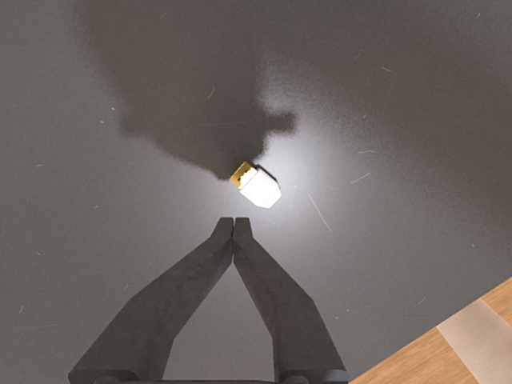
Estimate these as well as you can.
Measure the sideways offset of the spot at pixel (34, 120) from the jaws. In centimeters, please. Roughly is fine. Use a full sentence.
For the fingers to line up with the spot at pixel (34, 120), the hand should shift 11 centimeters to the left.
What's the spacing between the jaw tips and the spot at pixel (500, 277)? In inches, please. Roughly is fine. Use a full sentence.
Measured at the fingertips, my distance to the spot at pixel (500, 277) is 8 inches.
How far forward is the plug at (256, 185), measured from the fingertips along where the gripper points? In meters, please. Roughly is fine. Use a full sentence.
In the gripper's forward direction, the gap from the tips to the plug at (256, 185) measures 0.04 meters.
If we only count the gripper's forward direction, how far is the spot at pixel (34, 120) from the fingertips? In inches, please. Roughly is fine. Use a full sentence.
The forward distance from the fingertips along the gripper's pointing direction to the spot at pixel (34, 120) is 2 inches.
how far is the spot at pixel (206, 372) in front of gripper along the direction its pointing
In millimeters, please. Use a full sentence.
For the fingertips to be even with the spot at pixel (206, 372), the arm must advance 44 millimeters.
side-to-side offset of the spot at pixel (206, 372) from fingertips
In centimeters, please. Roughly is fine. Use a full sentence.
With respect to the gripper tips, the lateral displacement of the spot at pixel (206, 372) is 3 centimeters to the left.
